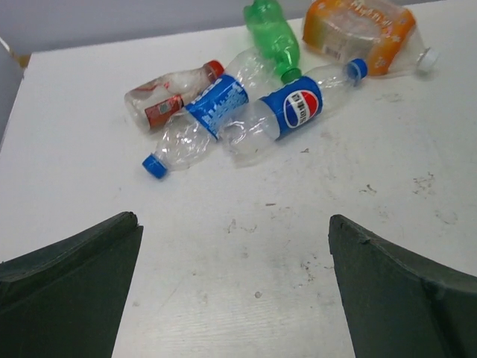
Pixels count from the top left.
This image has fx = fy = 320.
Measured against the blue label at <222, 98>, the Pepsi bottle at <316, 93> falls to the right in the image.
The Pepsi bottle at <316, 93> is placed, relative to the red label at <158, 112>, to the right in this shot.
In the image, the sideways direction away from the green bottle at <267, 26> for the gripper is left.
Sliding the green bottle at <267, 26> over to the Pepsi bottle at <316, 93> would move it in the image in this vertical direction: down.
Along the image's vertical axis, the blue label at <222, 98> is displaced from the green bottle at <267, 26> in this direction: down.
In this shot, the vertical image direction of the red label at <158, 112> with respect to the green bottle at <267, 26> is down.
